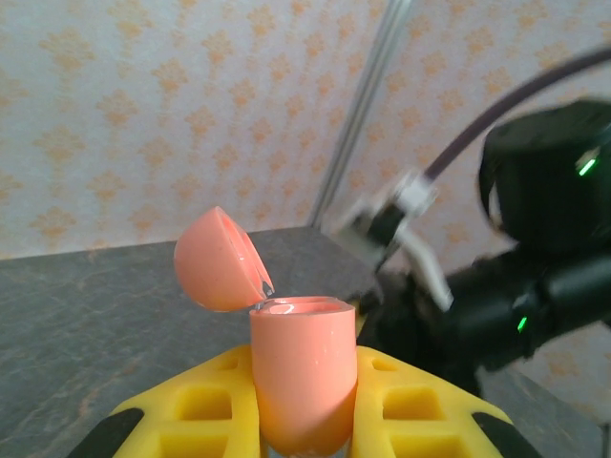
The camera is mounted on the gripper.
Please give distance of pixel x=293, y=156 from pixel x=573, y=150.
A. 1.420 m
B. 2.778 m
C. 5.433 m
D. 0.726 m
D

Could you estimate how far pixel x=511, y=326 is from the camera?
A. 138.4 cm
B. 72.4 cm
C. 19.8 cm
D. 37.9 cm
C

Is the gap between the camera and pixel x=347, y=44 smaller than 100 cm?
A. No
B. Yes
B

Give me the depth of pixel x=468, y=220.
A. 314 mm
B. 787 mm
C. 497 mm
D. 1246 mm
B

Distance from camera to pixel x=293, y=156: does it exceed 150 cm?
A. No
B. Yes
A

